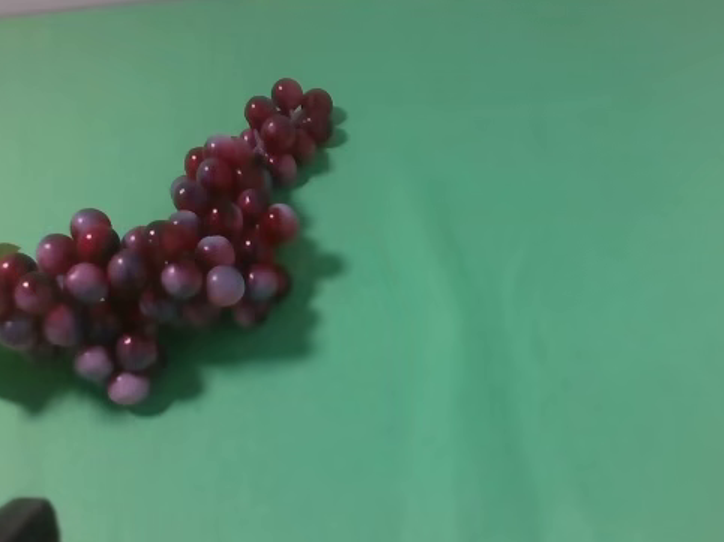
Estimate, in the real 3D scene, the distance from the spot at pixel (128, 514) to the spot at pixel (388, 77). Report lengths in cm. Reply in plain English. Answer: Between the spot at pixel (128, 514) and the spot at pixel (388, 77), the distance is 32.2 centimetres.
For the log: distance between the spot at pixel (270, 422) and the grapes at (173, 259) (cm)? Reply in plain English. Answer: The 3D distance between the spot at pixel (270, 422) and the grapes at (173, 259) comes to 8.6 centimetres.
